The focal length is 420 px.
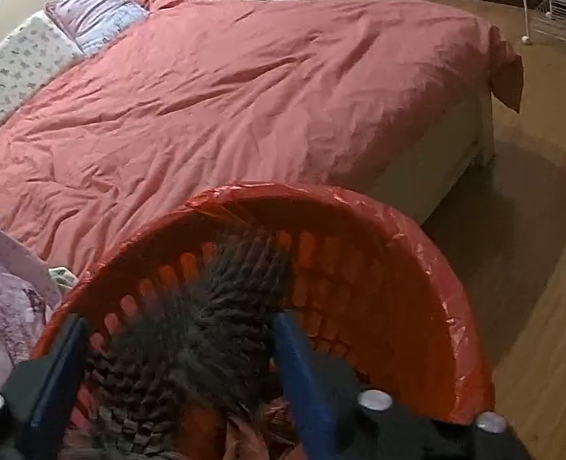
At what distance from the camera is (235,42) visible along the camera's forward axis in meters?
1.159

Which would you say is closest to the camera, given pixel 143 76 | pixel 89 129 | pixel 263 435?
pixel 263 435

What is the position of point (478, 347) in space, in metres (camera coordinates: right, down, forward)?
(0.084, 0.048, 0.154)

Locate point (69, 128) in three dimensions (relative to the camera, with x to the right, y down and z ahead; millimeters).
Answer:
(-702, -345, 1224)

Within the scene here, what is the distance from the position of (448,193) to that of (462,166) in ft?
0.300

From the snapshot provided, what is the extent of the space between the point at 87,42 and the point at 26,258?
1.729m

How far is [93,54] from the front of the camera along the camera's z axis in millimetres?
1744

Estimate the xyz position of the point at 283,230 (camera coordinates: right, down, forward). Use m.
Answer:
(0.001, 0.000, 0.280)

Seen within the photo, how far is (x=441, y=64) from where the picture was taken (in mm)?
761

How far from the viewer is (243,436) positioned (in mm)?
356

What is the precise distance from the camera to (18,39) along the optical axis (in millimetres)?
1595

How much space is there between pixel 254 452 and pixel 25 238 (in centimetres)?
73.7

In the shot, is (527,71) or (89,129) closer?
(89,129)

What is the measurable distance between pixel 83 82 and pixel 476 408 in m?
1.785

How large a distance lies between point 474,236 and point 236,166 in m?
0.646

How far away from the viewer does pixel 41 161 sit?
43.07 inches

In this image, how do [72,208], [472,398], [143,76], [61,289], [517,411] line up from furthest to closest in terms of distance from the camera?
[143,76] → [72,208] → [517,411] → [61,289] → [472,398]

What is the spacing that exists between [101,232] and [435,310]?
66.7 centimetres

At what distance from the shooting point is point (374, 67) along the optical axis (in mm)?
786

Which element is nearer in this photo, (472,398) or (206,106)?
(472,398)

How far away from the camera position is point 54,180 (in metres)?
0.986

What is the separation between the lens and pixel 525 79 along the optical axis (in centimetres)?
130.1
